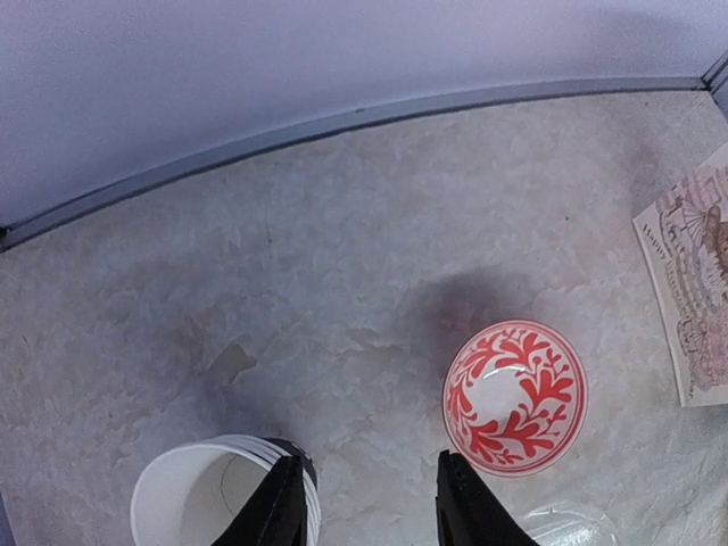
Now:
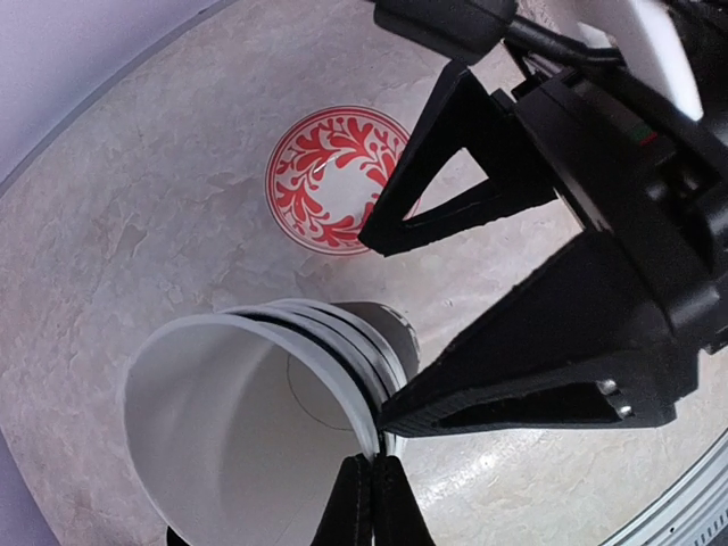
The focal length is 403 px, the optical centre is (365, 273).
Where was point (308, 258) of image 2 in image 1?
[439, 448]
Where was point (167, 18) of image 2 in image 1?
[326, 106]
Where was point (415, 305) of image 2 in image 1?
[523, 508]
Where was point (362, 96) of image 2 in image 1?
[524, 289]
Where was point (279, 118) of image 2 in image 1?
[439, 287]
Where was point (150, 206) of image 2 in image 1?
[268, 333]
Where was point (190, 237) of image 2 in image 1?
[312, 388]
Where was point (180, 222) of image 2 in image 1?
[303, 367]
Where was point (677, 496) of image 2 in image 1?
out of view
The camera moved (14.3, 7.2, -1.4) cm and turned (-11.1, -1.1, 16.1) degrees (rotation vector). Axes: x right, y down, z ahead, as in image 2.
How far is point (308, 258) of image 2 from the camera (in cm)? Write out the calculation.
In image 1: (439, 448)
Lens distortion: too large to triangulate
Estimated depth ≈ 33.6 cm
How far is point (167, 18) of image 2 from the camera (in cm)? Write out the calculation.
In image 1: (326, 106)
Lens distortion: too large to triangulate
Estimated depth ≈ 36.7 cm
